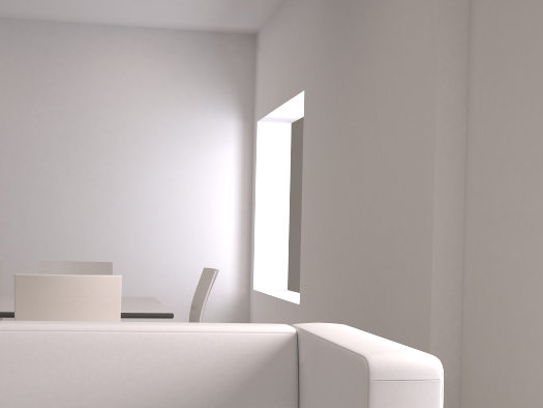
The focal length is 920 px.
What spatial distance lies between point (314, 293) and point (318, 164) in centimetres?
109

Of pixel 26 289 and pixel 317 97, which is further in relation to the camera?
pixel 317 97

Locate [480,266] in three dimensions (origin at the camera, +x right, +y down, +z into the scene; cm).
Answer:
(112, 34, 493)

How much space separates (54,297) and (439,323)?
219 cm

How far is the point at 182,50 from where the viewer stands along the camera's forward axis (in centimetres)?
1070

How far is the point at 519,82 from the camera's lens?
4.57m

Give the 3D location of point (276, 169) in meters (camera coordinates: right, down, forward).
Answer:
(0.06, -0.40, 10.64)

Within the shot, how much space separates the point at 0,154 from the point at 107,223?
139cm

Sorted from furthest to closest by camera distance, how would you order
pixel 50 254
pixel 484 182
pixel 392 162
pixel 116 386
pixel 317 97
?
pixel 50 254
pixel 317 97
pixel 392 162
pixel 484 182
pixel 116 386

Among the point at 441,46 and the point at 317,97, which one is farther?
the point at 317,97

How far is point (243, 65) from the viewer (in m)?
10.8

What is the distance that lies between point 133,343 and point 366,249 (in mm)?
3960

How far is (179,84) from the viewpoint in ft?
35.0

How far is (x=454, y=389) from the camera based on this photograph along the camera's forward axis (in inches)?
202

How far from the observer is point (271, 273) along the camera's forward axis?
417 inches

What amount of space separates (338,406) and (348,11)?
5.21 m

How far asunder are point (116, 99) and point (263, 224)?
2195 mm

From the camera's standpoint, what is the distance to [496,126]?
4804 millimetres

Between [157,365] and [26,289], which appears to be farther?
[26,289]

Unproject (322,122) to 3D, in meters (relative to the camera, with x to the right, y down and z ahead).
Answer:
(0.42, -0.67, 7.67)

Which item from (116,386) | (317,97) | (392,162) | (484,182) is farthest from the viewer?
(317,97)

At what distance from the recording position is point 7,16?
1022 centimetres

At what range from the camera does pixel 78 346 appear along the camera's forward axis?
2.48 metres
